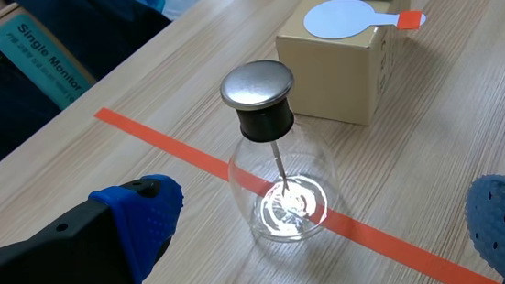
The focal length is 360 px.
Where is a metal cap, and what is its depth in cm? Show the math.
Location: (257, 85)
Edge pixels: (221, 93), (292, 77)
Apparent size = sqrt((292 - 221)^2 + (93 - 77)^2) = 73 px
Actual size: about 4.8 cm
Depth = focal length * actual size / apparent size = 360 * 4.8 / 73 = 23.7 cm
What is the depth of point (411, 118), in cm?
39.7
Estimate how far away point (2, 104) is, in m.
0.51
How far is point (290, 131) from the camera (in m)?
0.27
